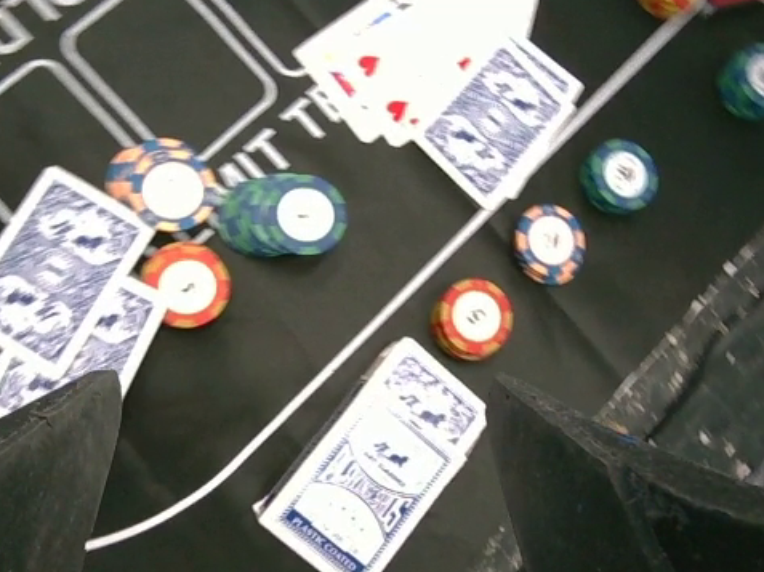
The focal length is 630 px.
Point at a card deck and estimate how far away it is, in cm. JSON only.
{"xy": [370, 471], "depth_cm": 31.4}
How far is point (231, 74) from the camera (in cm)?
33.3
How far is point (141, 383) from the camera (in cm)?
31.3
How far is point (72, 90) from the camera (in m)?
0.317
